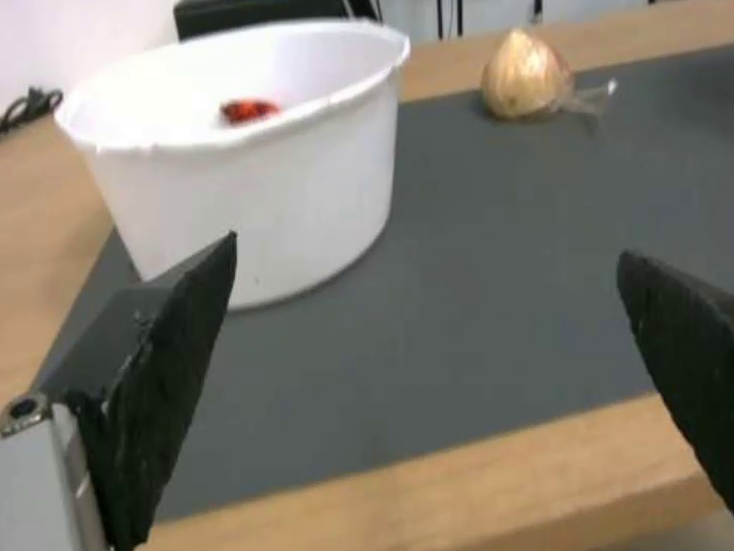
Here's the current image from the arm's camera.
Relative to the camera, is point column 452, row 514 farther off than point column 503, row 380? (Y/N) N
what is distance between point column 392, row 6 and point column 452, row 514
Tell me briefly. 301.4 cm
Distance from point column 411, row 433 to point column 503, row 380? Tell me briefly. Just about 5.2 cm.
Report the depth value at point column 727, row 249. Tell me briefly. Estimated at 29.6 cm.
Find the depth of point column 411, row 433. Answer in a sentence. The depth is 22.7 cm.
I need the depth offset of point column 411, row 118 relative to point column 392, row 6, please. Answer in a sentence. That's about -241.0 cm.
